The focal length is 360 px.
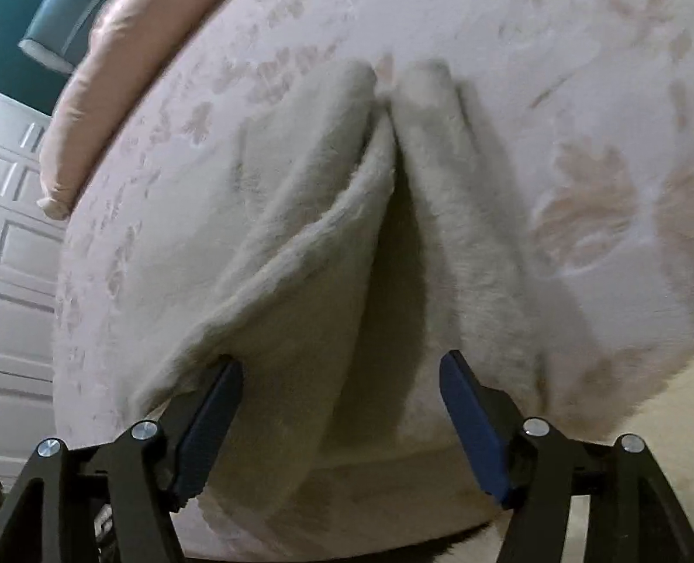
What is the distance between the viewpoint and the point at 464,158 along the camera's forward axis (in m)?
0.157

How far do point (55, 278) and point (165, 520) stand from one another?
1.812 metres

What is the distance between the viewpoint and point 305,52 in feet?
0.988

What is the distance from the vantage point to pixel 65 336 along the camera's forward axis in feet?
1.908

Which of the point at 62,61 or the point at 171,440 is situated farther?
the point at 62,61

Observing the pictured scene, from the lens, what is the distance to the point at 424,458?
158 mm

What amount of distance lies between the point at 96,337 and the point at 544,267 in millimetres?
569

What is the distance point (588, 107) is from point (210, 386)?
0.697ft

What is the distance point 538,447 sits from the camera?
6.6 cm

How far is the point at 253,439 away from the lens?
0.414ft

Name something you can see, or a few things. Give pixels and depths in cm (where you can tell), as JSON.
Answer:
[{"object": "garment", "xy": [316, 257], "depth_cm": 11.8}, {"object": "fluffy cream rug", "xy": [691, 444]}]

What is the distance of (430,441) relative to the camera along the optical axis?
0.132 meters

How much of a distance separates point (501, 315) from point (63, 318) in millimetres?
862

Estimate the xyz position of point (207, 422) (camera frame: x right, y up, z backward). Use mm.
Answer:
(-35, -37, -82)

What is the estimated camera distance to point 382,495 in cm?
16.8

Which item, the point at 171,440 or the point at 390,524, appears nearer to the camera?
the point at 171,440

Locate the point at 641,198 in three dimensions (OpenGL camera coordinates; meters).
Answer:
(0.137, 0.036, -0.122)

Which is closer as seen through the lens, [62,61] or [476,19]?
[476,19]
